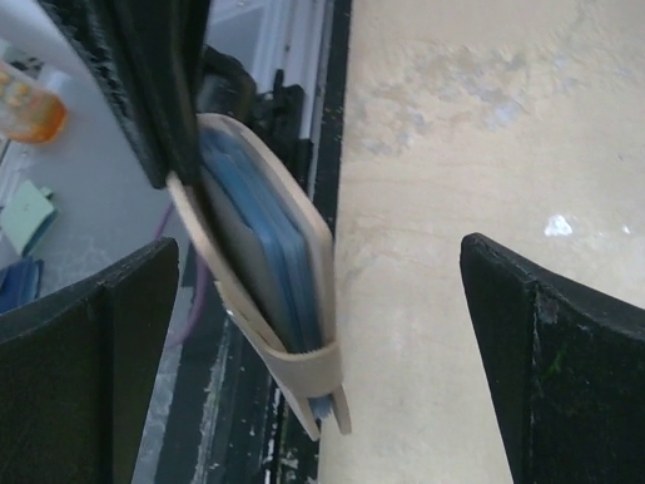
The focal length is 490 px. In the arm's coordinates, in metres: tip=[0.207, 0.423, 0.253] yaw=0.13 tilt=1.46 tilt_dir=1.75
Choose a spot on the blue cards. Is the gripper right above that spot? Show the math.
Blue cards: pixel (283, 227)
Spot straight below the gripper: (317, 241)
Offset right in the image ~ 0.001 m
Offset up in the image ~ -0.005 m (as if seen from straight overhead; perspective puts the point's pixel above the landing spot)
Image right, in the arm's axes = (cos(yaw), sin(yaw)) = (cos(0.13), sin(0.13)) = (0.992, 0.130)
Image up, in the arm's axes = (-sin(yaw), cos(yaw)) = (-0.130, 0.992)
Move = offset right * image right + offset up * image up = 0.001 * (0.992, 0.130) + (-0.005) * (-0.130, 0.992) = (0.002, -0.005) m
Goal = tip + move = (0.207, 0.423) + (0.002, -0.005) = (0.209, 0.418) m
Length of the move = sqrt(0.002**2 + (-0.005)**2) = 0.005 m
Lined up (within 0.02 m)? 0.005 < 0.02, so yes
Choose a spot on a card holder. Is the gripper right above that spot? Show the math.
Card holder: pixel (288, 369)
Spot straight below the gripper: (317, 241)
Offset right in the image ~ -0.014 m
Offset up in the image ~ -0.035 m
Image right, in the arm's axes = (cos(yaw), sin(yaw)) = (cos(0.13), sin(0.13)) = (0.992, 0.130)
Image up, in the arm's axes = (-sin(yaw), cos(yaw)) = (-0.130, 0.992)
Move = offset right * image right + offset up * image up = -0.014 * (0.992, 0.130) + (-0.035) * (-0.130, 0.992) = (-0.009, -0.037) m
Goal = tip + move = (0.207, 0.423) + (-0.009, -0.037) = (0.198, 0.386) m
Length of the move = sqrt((-0.009)**2 + (-0.037)**2) = 0.038 m
Lined up (within 0.02 m)? 0.038 >= 0.02, so no
